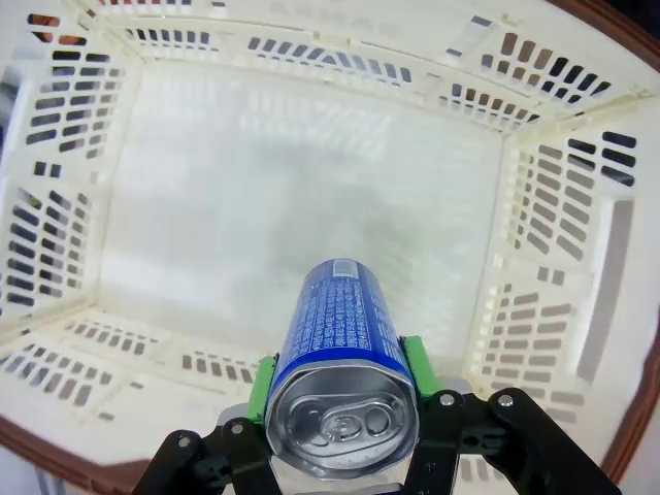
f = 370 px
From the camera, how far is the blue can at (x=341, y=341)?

That's 4.6 in.

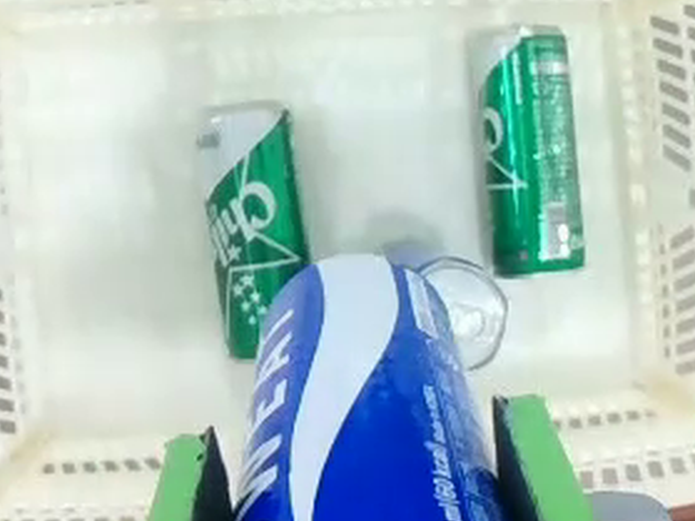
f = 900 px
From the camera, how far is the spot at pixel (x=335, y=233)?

That's 19.8 in.

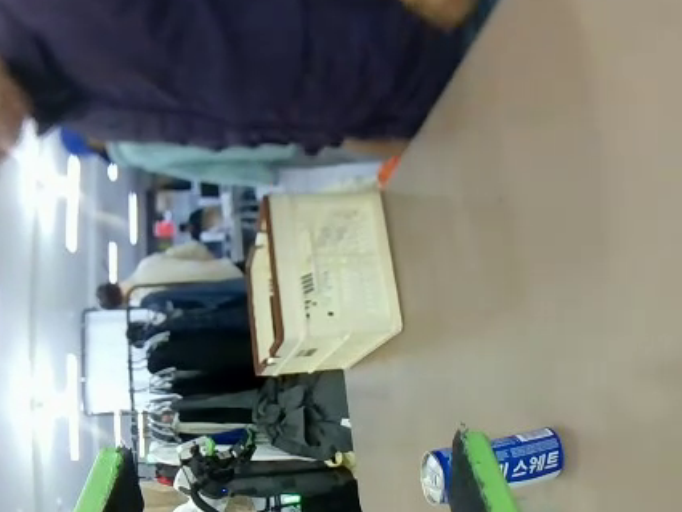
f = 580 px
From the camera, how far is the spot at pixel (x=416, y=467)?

That's 34.8 in.

